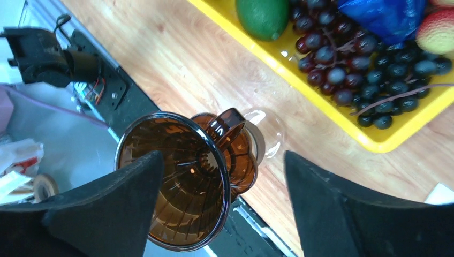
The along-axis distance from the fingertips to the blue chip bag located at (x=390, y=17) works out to 135 mm.
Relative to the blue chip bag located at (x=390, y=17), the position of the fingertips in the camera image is lower.
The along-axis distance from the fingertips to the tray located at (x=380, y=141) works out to 57 mm.
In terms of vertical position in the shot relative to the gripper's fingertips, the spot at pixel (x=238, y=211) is further down.
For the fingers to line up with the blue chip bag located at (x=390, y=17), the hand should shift 161 mm to the right.
